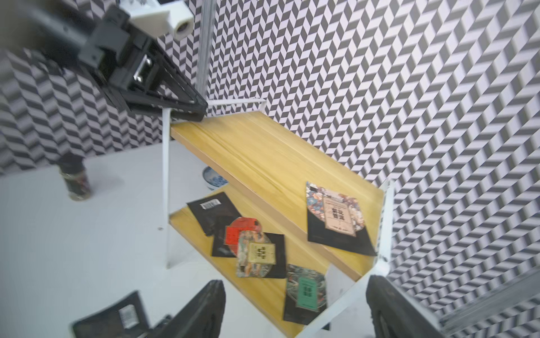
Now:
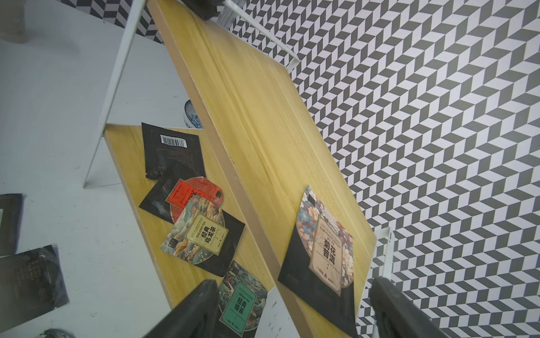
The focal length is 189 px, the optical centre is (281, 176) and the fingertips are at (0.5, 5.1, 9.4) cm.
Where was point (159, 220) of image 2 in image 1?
[226, 258]
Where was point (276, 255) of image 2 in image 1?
[302, 229]
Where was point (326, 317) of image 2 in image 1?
[350, 251]
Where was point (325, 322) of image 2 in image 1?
[350, 253]
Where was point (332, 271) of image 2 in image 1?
[344, 224]
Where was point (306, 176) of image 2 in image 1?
[305, 177]
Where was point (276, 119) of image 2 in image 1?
[267, 151]
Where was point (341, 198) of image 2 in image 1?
[338, 178]
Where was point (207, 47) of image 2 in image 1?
[210, 136]
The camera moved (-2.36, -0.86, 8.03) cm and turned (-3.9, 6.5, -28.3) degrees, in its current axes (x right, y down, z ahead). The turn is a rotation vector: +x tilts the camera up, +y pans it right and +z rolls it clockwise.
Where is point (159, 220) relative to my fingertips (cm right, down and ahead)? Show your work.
In image 1: (226, 258)
Lens distortion: small, but non-square pixels can throw off triangulation
Depth by eye ≈ 23.2 cm
Right of the camera ≈ -15.2 cm
Down from the camera ≈ 5.1 cm
Offset = (right, down, depth) - fingertips = (-15.2, 5.1, 23.2) - (0.5, 5.1, 9.4) = (-15.7, 0.0, 13.8) cm
Between the fingers? no
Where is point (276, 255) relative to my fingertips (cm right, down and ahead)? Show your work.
In image 1: (302, 229)
Lens distortion: small
With the camera's turn undone = (302, 229) rotated by (3.9, -6.5, 28.3) degrees = (257, 214)
Parallax in y = 214 - 255 = -41 px
Pixels from centre = 214 - 176 = 38 px
Depth = (focal length * move down - pixels from centre * move ahead) / parallax = (189 * (-0.86) - 38 * 8.03) / (-41) = (-162.54 - 305.14) / (-41) = -467.68 / (-41) = 11.4 cm
Right of the camera ≈ -0.3 cm
Down from the camera ≈ 4.5 cm
Offset = (right, down, depth) - fingertips = (-0.3, 4.5, 11.4) - (0.5, 5.1, 9.4) = (-0.8, -0.6, 2.0) cm
Between the fingers? no
